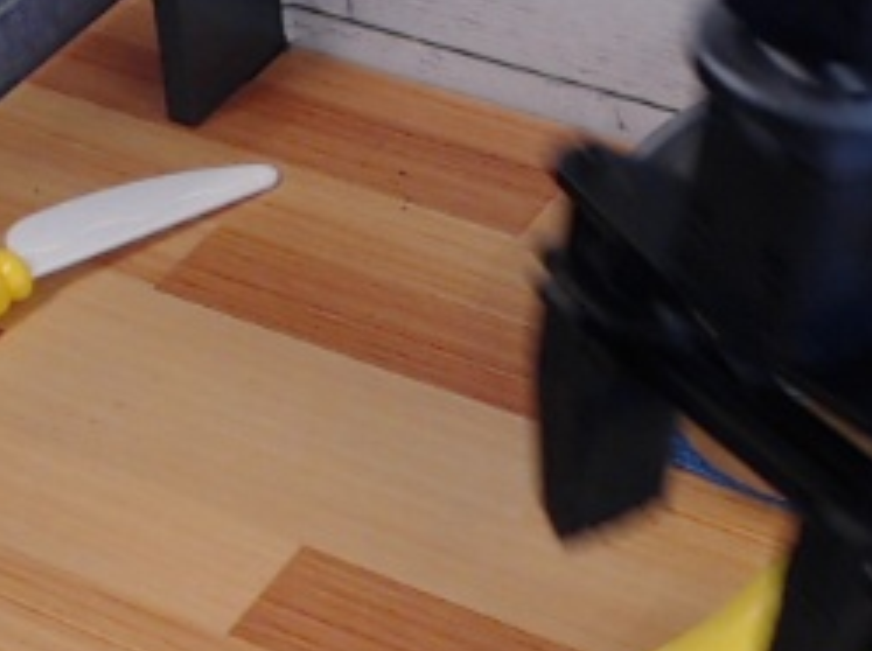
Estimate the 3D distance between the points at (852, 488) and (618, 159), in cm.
7.7
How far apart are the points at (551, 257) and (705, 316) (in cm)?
5.2
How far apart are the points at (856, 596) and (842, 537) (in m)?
0.011
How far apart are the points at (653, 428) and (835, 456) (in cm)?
5.7
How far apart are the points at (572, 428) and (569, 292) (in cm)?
2.6
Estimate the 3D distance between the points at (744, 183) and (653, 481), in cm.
9.2
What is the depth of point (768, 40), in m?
0.302
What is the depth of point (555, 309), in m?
0.363
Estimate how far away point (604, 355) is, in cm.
36.2
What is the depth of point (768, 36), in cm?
30.2
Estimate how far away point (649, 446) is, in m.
0.390
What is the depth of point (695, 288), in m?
0.335
